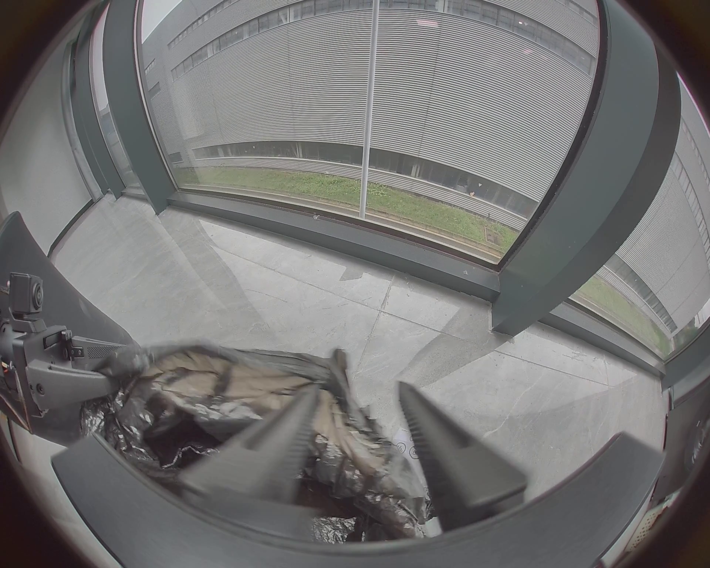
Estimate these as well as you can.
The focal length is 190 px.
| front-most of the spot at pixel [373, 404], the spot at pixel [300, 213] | The spot at pixel [373, 404]. |
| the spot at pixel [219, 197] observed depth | 63 centimeters. |
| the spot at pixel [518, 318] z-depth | 33 centimeters. |
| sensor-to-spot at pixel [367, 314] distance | 41 centimeters. |
